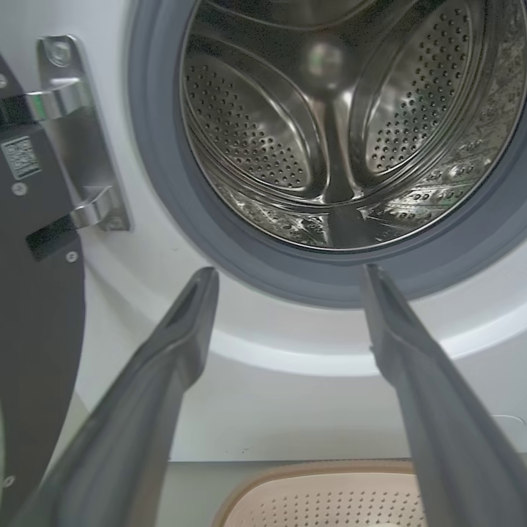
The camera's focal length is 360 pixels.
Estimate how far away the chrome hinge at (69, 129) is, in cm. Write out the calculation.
Real size ≈ 12.4 cm
Opposite edges: (43, 37), (97, 224)
Size in the image = sqrt((97 - 43)^2 + (224 - 37)^2) = 195 px
Distance from the camera = focal length * real size / size in the image = 360 * 12.4 / 195 = 22.9 cm
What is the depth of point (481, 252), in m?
0.32
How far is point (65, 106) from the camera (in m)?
0.23
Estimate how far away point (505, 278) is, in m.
0.34
